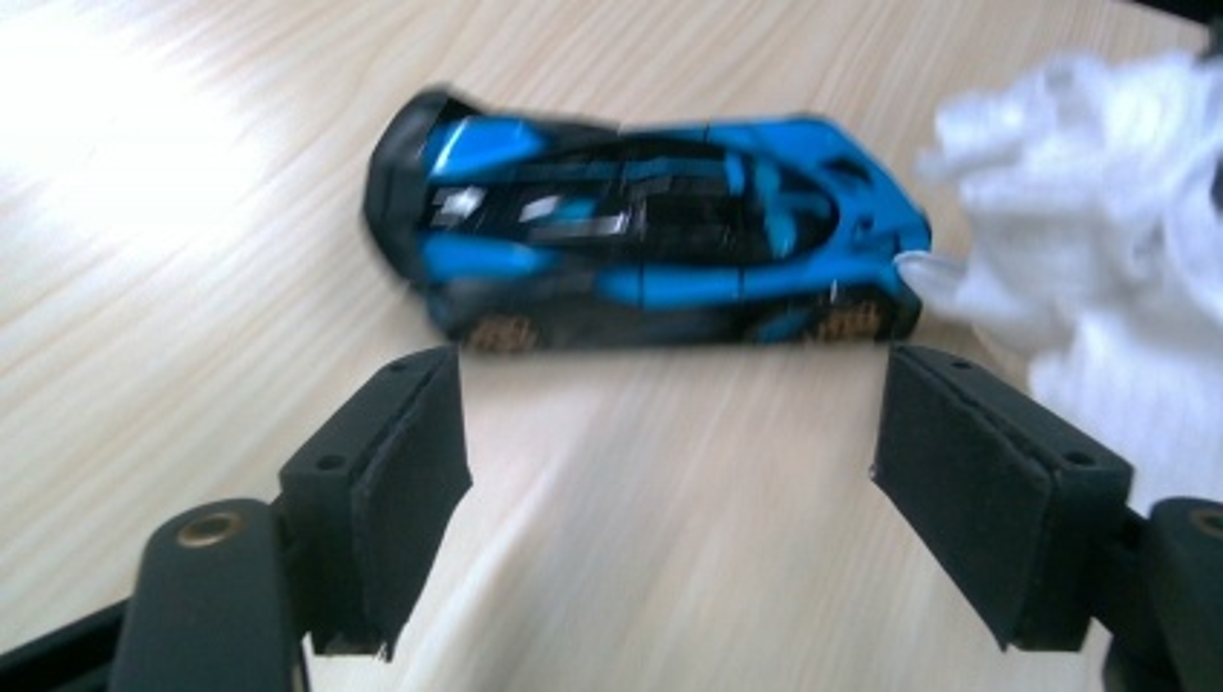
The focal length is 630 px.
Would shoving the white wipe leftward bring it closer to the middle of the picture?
yes
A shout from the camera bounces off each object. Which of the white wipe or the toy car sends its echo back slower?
the toy car
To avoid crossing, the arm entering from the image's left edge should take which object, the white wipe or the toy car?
the toy car
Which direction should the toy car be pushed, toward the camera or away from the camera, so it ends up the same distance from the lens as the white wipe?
toward the camera
